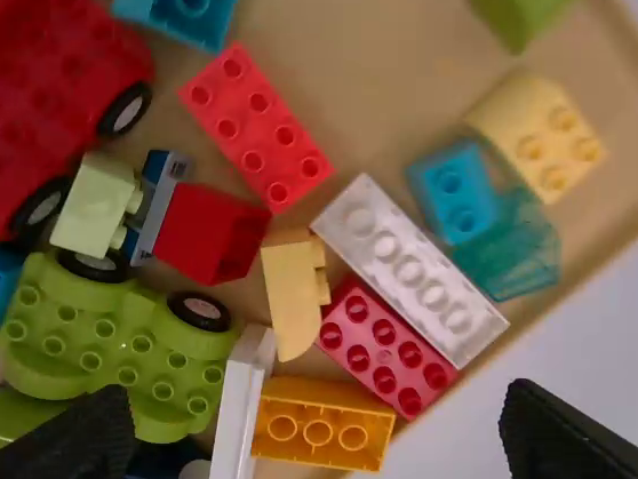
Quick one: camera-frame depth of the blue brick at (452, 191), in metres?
0.175 metres

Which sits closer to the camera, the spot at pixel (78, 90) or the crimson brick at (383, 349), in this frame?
the spot at pixel (78, 90)

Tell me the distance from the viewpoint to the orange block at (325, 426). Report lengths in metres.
0.203 metres

